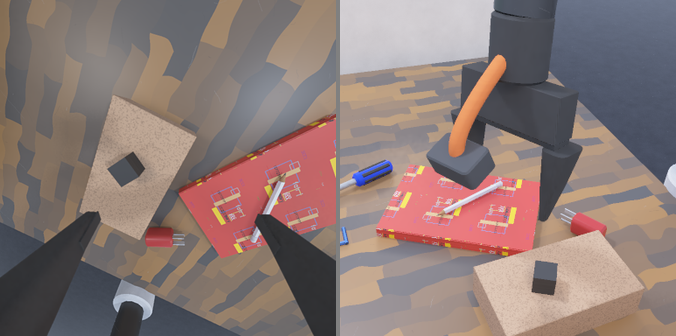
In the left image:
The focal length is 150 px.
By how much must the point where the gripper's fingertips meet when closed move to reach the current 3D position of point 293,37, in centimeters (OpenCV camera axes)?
(12.4, -16.3, 6.6)

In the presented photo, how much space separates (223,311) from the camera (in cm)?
31.4

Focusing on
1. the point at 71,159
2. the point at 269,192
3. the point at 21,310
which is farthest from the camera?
the point at 71,159

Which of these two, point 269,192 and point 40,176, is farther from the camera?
point 40,176

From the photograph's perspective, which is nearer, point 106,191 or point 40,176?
point 106,191

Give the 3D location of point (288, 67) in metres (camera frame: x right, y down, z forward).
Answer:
(0.131, -0.110, 0.159)

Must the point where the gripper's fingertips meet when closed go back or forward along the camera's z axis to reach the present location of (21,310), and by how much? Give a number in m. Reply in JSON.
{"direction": "back", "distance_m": 0.042}

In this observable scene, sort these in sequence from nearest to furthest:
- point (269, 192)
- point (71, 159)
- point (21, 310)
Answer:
1. point (21, 310)
2. point (269, 192)
3. point (71, 159)

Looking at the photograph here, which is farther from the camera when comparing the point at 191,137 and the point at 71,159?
the point at 71,159

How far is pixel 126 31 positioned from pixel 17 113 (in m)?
0.201

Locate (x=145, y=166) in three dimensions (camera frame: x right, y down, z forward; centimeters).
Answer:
(-2.6, -0.2, 17.0)

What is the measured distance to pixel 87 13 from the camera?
0.165 metres

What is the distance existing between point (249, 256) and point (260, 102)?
249 millimetres

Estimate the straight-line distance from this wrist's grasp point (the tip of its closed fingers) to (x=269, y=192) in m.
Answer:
0.172

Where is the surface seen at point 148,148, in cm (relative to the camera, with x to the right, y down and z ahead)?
(-2.1, -2.1, 16.3)

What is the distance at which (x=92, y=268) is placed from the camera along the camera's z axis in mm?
1384

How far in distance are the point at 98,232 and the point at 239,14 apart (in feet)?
1.228

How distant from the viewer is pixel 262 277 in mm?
266

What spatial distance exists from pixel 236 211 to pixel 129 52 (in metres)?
0.249

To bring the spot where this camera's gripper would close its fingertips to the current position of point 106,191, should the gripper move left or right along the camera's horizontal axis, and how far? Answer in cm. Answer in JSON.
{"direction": "left", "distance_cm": 8.6}

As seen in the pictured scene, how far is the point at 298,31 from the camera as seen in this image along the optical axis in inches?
5.82

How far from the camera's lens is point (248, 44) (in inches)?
6.16

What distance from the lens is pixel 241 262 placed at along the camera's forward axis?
0.856 ft

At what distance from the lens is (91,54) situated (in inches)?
7.02

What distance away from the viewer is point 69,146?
22.6 centimetres

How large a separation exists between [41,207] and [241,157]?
362 mm

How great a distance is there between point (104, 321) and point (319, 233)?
2.432 m
